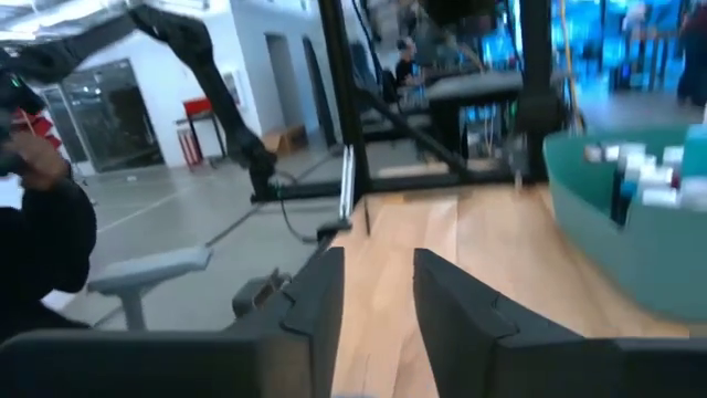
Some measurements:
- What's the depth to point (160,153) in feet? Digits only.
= 18.9
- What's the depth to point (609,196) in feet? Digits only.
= 1.6
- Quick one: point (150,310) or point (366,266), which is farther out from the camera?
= point (150,310)
